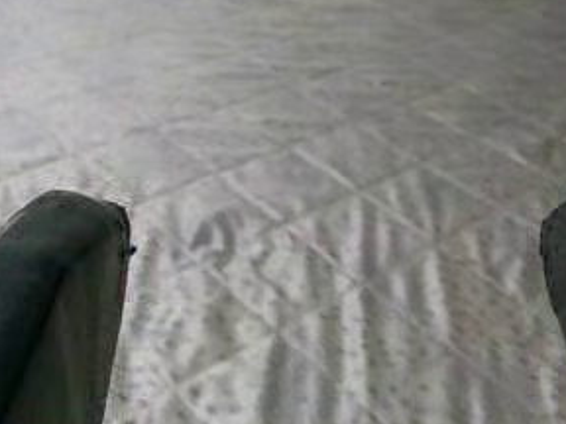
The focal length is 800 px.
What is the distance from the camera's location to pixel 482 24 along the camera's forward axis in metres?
1.090

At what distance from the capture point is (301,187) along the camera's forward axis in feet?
2.504

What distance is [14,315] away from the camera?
0.227 feet

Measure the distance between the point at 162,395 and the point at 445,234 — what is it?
30.8 cm

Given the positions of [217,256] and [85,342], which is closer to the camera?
[85,342]

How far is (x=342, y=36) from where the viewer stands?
3.343 ft

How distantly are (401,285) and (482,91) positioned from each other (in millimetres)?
366

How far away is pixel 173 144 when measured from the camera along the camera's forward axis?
79.4 cm

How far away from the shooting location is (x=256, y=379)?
58.0 cm

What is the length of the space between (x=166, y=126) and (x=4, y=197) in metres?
0.185

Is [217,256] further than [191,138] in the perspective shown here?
No

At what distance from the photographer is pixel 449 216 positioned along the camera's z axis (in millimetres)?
754

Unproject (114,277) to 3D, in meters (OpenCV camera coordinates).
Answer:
(-0.021, 0.008, 0.098)

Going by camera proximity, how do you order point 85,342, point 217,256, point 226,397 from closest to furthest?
1. point 85,342
2. point 226,397
3. point 217,256

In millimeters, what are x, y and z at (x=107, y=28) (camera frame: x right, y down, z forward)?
(-215, -224, 966)

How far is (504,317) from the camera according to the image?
65.8cm

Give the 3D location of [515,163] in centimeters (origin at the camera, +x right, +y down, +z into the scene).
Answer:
(24.2, -5.0, 83.3)

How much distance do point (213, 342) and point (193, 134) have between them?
27.5 cm

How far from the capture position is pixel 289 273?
0.670 metres

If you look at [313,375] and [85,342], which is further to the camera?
[313,375]

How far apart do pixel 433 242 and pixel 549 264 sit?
0.620 metres

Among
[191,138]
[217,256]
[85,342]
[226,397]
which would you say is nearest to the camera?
[85,342]
